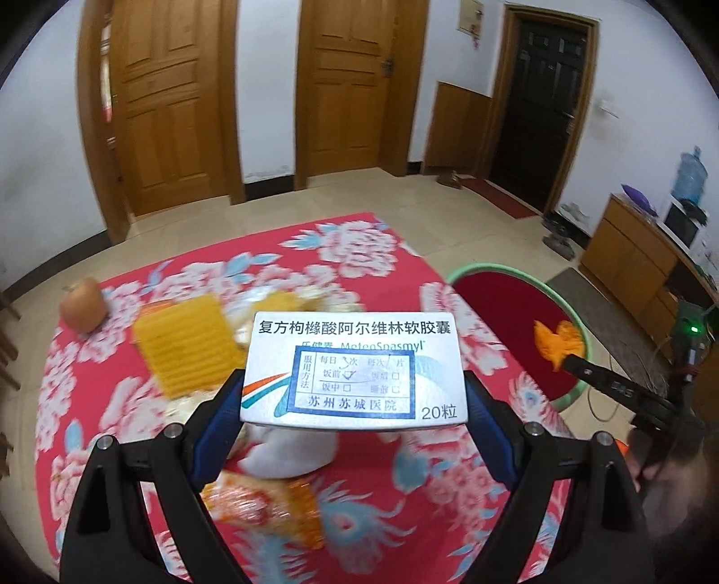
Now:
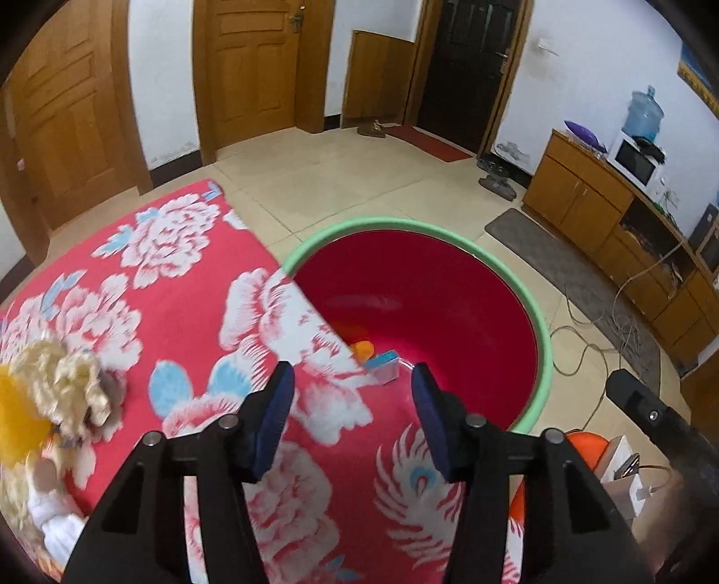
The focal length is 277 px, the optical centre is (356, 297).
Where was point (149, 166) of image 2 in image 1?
[244, 180]
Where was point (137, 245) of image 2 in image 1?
[331, 248]
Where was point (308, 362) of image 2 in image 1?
[473, 334]
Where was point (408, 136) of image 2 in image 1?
[481, 189]
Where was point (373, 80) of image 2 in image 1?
[453, 132]
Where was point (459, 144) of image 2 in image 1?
[527, 202]
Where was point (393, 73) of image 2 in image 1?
[471, 127]
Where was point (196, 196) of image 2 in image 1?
[369, 224]
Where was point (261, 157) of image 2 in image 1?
[350, 192]
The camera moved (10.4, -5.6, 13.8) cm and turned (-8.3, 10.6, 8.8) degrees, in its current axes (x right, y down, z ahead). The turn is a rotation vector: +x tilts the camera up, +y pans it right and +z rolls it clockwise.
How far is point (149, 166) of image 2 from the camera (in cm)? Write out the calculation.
Match in image 1: (244, 180)
Lens distortion: too large to triangulate
Depth by eye: about 114.5 cm
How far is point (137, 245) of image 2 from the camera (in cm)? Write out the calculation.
Match in image 1: (331, 248)
Lens distortion: too large to triangulate
Depth by eye: about 20.6 cm
